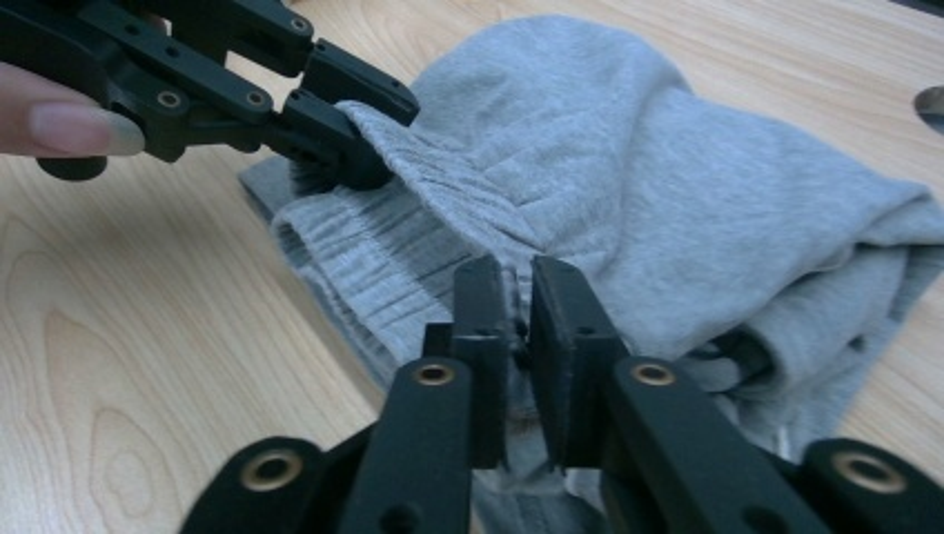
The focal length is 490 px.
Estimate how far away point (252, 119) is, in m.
0.142
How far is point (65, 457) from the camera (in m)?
0.165
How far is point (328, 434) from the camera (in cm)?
16.5
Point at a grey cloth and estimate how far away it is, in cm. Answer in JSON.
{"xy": [758, 252], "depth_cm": 13.1}
